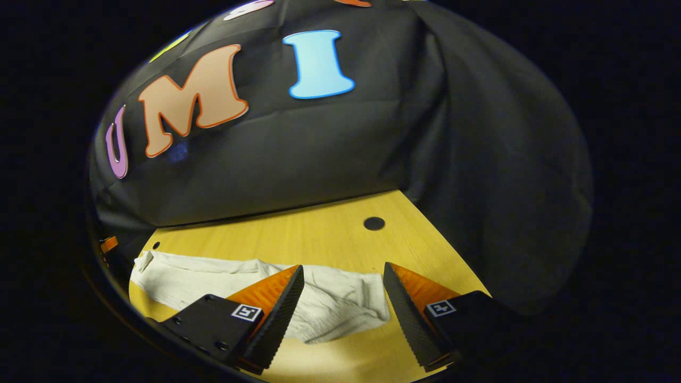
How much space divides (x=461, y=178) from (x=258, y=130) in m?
0.636

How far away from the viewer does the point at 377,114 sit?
15.66 inches

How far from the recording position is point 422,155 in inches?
19.77

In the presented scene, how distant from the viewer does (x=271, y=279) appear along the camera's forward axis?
109 mm

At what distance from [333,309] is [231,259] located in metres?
0.290

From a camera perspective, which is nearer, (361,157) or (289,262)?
(289,262)

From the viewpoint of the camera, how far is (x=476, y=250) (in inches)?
17.08

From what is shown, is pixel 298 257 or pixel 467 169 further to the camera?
pixel 467 169

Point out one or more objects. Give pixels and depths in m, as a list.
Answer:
- trousers (223, 284): 0.257 m
- table (330, 239): 0.387 m

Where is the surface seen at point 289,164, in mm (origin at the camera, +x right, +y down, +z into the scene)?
(-134, -91, 414)

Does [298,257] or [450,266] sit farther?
[298,257]

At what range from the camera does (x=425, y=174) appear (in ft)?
1.756

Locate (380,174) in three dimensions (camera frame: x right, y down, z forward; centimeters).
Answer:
(11.4, -7.3, 49.6)

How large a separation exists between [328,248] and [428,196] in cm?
43.3

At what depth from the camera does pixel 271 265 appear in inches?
12.55

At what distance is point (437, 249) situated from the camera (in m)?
0.314

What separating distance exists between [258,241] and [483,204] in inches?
26.89

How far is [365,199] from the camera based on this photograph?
0.525m
